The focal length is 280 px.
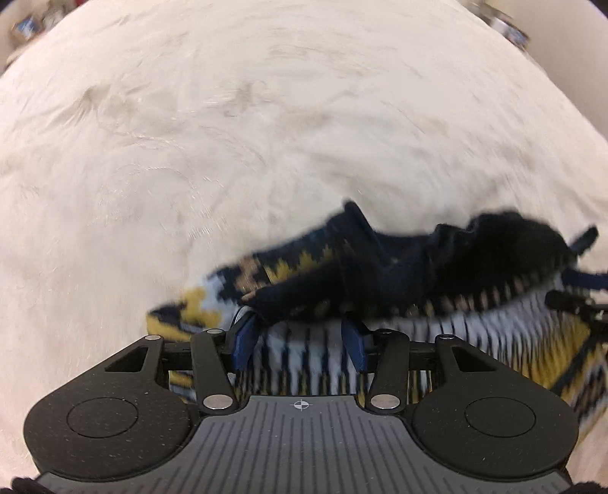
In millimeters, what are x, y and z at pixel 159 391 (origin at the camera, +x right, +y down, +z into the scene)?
(-37, 35, 62)

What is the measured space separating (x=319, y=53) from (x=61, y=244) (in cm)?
34.4

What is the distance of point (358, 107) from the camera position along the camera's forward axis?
0.823ft

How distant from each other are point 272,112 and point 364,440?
25.8cm

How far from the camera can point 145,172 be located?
0.194 meters

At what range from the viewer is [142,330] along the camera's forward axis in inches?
5.93

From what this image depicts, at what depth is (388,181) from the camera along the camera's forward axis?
221 millimetres

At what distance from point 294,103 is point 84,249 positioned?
0.220 meters

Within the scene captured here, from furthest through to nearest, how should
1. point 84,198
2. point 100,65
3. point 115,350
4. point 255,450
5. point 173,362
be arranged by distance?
point 100,65 > point 84,198 > point 115,350 > point 173,362 > point 255,450

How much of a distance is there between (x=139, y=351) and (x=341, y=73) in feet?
1.070

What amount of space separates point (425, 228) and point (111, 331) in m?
0.236

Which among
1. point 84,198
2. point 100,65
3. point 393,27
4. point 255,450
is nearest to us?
point 255,450

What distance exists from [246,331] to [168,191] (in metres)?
0.133

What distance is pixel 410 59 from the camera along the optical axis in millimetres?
311

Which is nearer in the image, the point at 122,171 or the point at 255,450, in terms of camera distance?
the point at 255,450

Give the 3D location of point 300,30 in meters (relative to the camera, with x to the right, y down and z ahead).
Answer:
(-0.002, -0.322, 0.302)

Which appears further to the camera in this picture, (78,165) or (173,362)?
(78,165)

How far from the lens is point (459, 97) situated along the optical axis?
0.291 metres

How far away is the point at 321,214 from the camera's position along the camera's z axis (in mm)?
199

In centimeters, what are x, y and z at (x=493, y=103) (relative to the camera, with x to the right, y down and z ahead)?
(28.6, -23.3, 30.3)

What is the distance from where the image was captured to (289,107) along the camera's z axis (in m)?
0.236

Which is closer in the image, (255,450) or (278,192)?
(255,450)

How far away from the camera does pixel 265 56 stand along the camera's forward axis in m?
0.270
